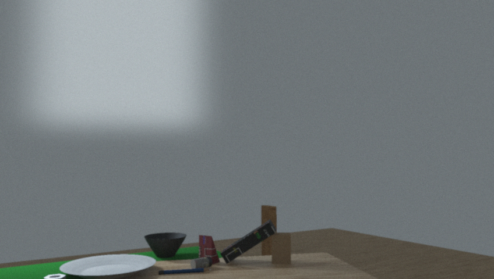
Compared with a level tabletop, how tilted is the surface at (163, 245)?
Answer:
59°
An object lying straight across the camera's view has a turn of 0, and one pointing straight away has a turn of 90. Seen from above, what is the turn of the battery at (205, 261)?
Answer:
40°
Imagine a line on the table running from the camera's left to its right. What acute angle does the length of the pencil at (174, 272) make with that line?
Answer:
12°
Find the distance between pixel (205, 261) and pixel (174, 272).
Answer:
9.0 centimeters
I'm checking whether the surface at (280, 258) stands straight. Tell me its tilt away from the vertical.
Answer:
0°
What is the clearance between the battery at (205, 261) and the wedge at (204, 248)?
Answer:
1.6 centimeters
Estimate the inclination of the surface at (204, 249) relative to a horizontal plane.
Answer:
90°
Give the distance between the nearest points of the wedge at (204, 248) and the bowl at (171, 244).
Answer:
7.9 centimeters
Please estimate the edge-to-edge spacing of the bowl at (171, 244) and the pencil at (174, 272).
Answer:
15.7 centimeters
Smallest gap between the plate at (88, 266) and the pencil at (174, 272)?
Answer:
2.0 centimeters
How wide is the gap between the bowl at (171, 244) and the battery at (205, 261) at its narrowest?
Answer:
12.6 centimeters
